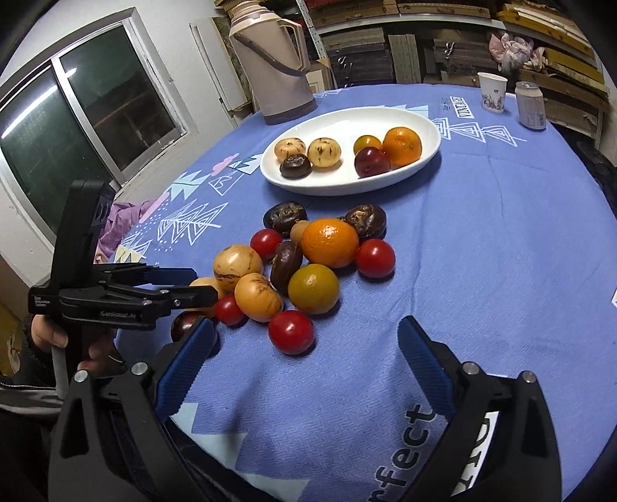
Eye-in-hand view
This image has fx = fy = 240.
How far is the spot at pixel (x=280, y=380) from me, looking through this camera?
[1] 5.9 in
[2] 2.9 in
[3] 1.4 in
[1] 5.9 in
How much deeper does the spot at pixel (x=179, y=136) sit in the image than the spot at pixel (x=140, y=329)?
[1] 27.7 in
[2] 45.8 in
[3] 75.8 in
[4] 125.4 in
[2] 45.8 in
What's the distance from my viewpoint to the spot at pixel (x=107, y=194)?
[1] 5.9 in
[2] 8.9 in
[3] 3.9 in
[1] 5.9 in
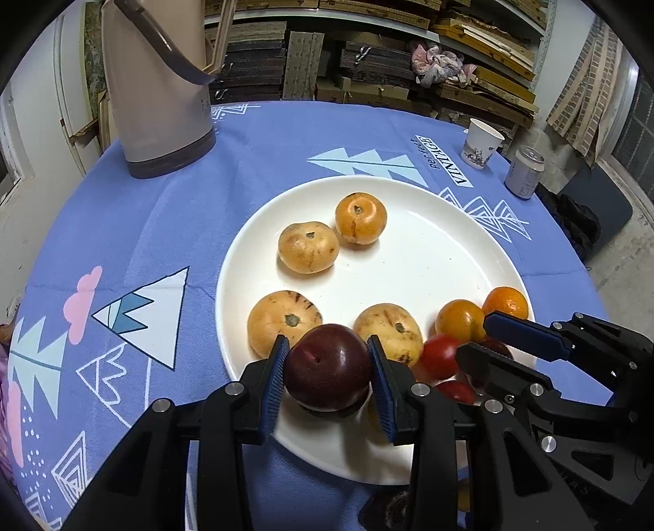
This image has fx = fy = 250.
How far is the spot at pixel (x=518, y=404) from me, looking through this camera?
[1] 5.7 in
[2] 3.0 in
[2] 3.0 in
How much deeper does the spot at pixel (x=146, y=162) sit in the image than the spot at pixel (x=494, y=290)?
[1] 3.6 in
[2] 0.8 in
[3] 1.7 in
[1] 3.6 in
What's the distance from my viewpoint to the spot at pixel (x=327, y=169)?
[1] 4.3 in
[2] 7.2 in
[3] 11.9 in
[3] 11.9 in
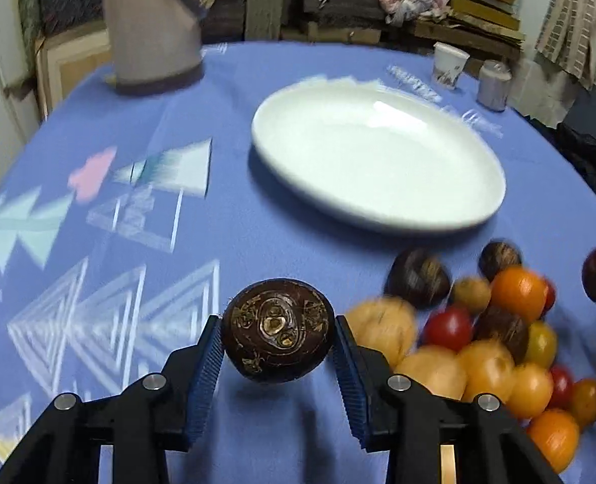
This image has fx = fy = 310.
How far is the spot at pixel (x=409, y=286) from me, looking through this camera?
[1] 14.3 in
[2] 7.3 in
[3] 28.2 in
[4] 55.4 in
[2] 7.3 in
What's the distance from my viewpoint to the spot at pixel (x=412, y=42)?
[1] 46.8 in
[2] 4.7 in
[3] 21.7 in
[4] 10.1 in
[1] 46.8 in
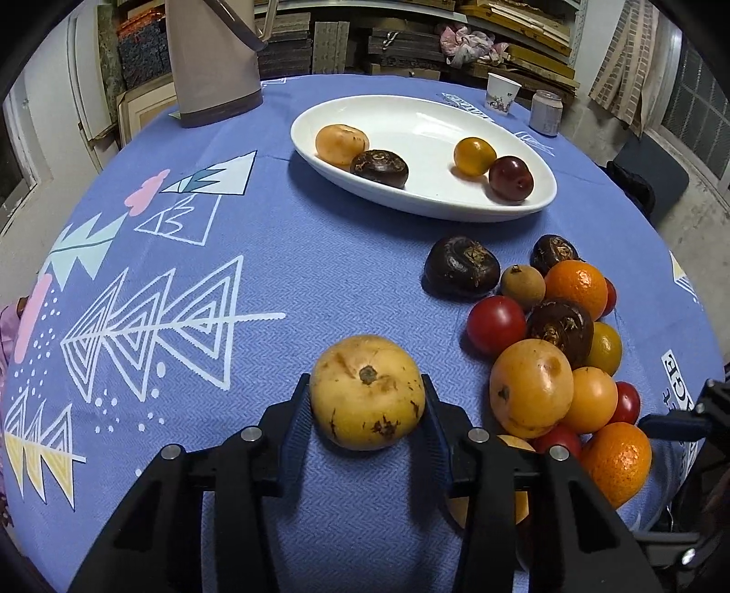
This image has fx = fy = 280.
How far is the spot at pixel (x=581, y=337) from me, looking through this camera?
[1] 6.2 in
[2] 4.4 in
[2] 4.4 in
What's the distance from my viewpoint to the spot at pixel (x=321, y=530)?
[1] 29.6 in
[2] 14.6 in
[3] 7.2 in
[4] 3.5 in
[4] 3.5 in
